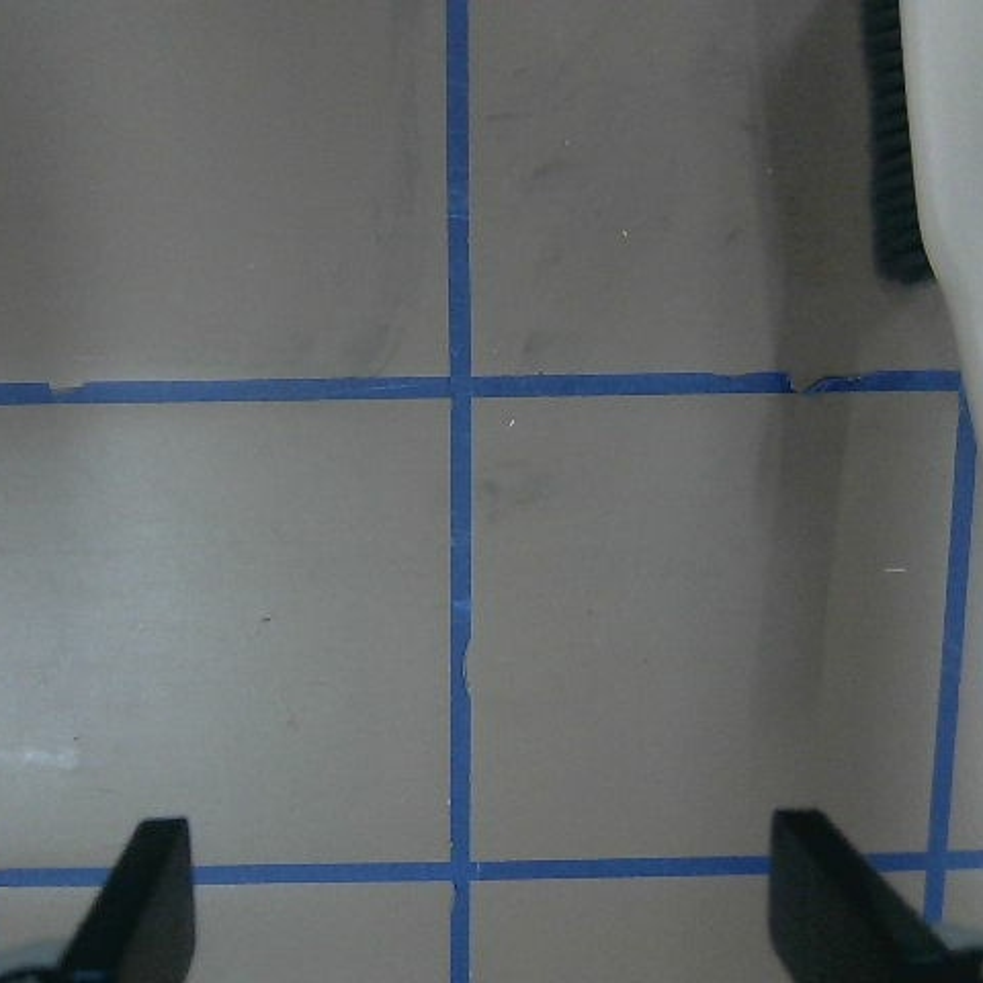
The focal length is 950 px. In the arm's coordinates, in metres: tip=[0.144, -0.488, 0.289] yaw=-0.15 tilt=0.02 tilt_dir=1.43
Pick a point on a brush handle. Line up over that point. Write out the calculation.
Brush handle: at (955, 39)
Spot straight below the gripper: (434, 571)
Error right in the image: about 0.207 m
Error up in the image: about 0.218 m
Image right, in the arm's axes = (cos(yaw), sin(yaw)) = (cos(-0.15), sin(-0.15)) = (0.989, -0.149)
Image up, in the arm's axes = (-sin(yaw), cos(yaw)) = (0.149, 0.989)
Move = error right * image right + error up * image up = 0.207 * (0.989, -0.149) + 0.218 * (0.149, 0.989) = (0.237, 0.185) m
New position = tip + move = (0.144, -0.488) + (0.237, 0.185) = (0.381, -0.303) m
Length of the move = sqrt(0.237^2 + 0.185^2) = 0.301 m
Lined up already (within 0.02 m)? 0.301 >= 0.02, so no
